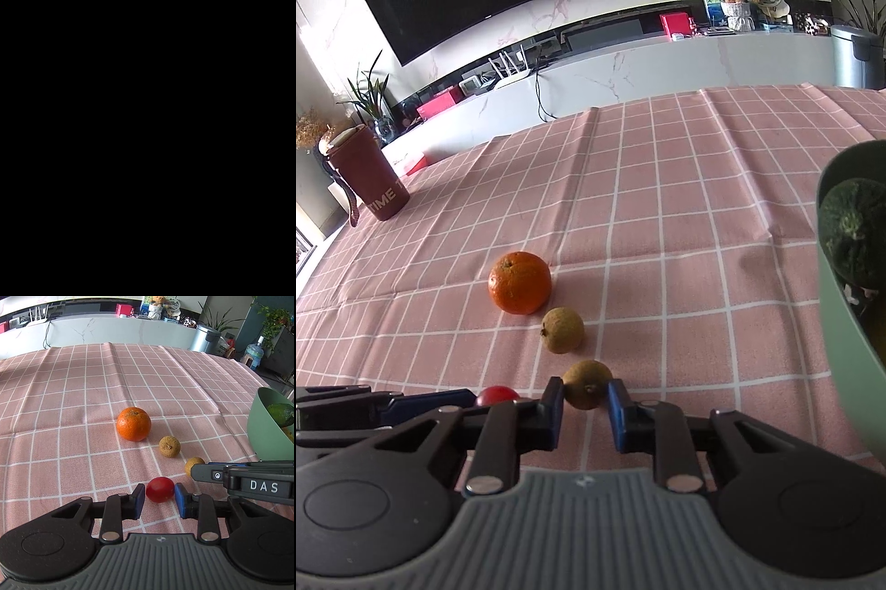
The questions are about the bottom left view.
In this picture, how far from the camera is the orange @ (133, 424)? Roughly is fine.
Around 194 mm
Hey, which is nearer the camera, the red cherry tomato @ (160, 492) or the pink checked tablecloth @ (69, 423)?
The red cherry tomato
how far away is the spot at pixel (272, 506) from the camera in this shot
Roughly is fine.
Around 185 mm
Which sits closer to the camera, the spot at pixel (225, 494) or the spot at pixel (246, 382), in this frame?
The spot at pixel (225, 494)
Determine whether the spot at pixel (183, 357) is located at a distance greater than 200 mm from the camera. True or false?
True
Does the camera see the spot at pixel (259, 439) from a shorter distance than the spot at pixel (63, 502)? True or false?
False
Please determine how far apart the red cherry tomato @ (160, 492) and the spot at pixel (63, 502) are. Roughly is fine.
Around 100 mm
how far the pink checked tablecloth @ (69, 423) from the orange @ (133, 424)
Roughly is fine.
Around 96 mm
